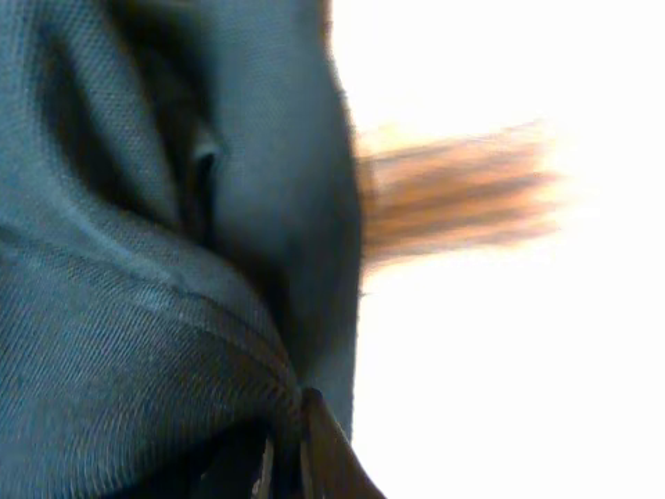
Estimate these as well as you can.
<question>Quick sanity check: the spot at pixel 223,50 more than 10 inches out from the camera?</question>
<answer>nope</answer>
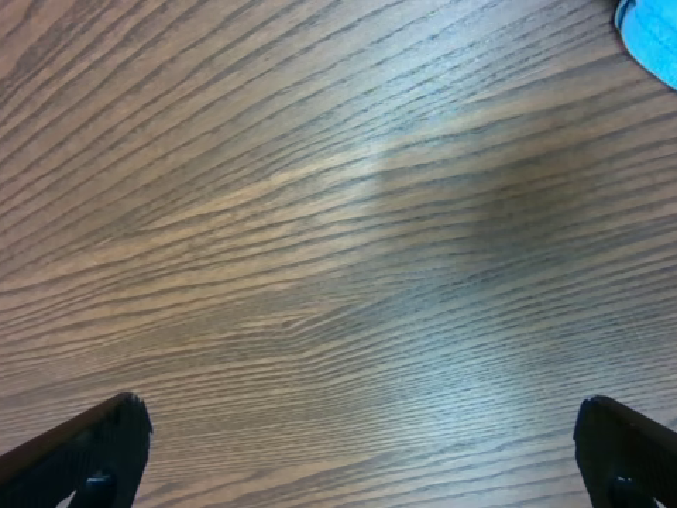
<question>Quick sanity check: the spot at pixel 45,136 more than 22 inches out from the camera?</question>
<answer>nope</answer>
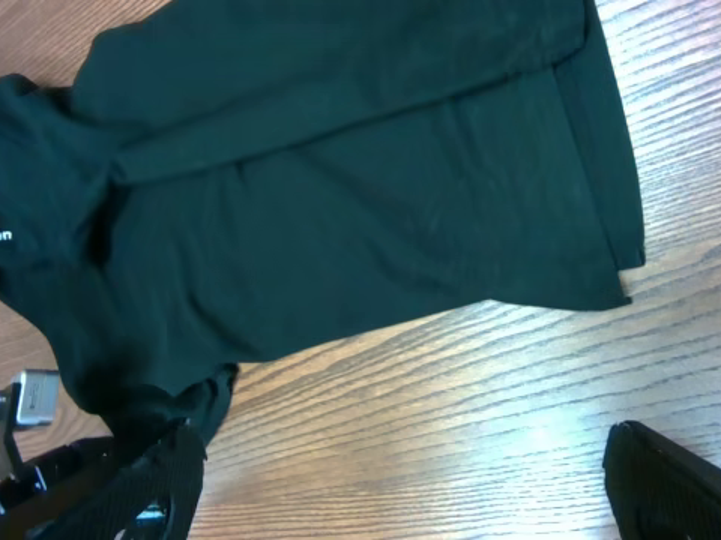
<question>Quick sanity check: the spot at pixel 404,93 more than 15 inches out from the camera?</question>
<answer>nope</answer>
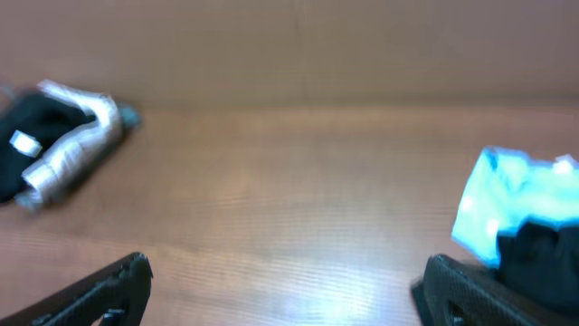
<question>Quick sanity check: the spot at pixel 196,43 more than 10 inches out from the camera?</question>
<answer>yep</answer>
